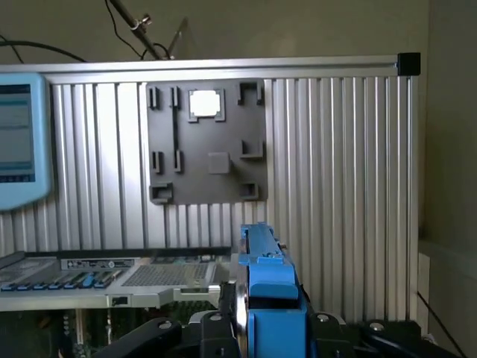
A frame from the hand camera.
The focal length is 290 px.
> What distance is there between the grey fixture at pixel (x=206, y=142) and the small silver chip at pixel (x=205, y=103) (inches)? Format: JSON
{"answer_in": 2.6}
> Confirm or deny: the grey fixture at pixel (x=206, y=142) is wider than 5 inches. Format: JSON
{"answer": true}
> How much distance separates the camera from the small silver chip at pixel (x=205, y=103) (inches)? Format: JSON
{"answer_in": 19.6}
